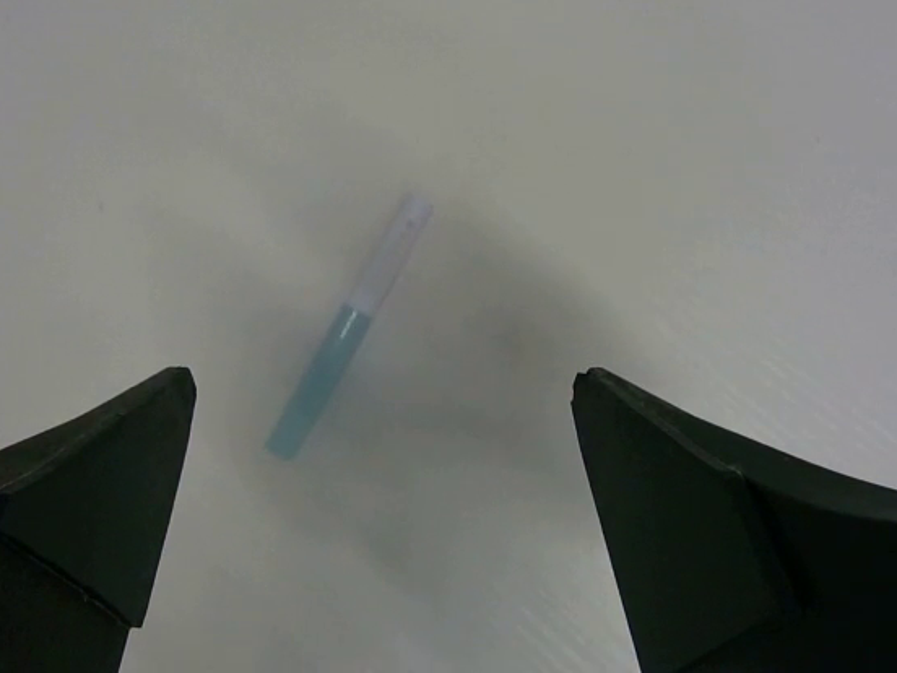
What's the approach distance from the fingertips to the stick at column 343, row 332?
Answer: 0.084 metres
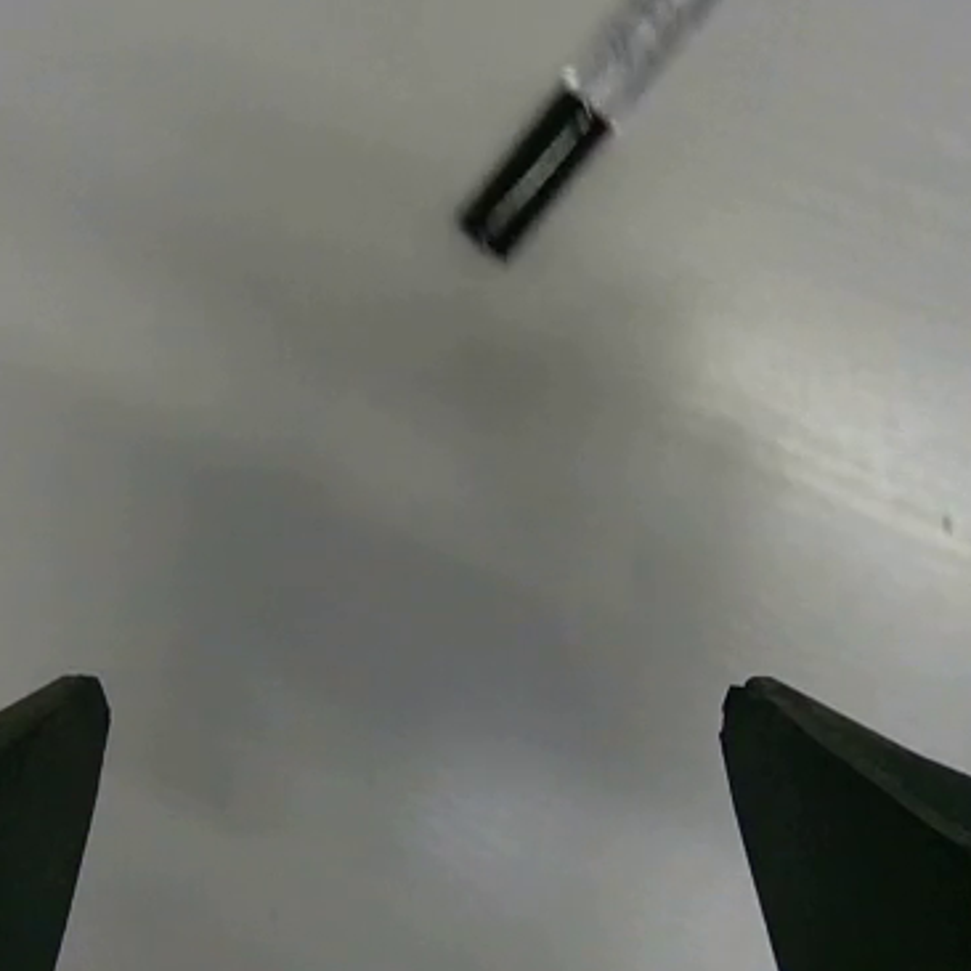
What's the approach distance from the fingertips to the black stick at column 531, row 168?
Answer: 0.120 metres
